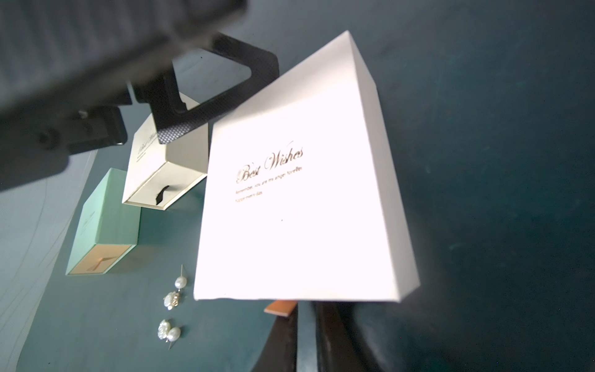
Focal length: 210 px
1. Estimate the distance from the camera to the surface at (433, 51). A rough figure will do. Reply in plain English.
Depth: 105 mm.
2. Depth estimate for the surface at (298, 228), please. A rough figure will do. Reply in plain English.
It's about 78 mm away.
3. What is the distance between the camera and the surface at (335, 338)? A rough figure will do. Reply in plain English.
67 mm, roughly.
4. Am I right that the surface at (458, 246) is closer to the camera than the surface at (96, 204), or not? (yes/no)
Yes
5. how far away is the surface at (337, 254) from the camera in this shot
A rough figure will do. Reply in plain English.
Its depth is about 66 mm.
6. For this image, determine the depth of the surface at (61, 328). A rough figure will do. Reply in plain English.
About 319 mm from the camera.
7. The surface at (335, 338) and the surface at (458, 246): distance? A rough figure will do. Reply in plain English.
Around 56 mm.
